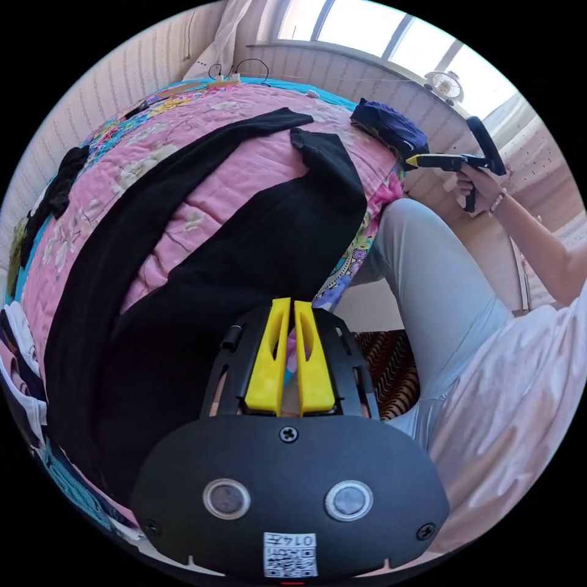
Find the bed. Give the pixel, then the depth in cm.
(244, 177), 21.7 cm
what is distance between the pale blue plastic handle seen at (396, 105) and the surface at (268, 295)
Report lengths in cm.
no pale blue plastic handle visible
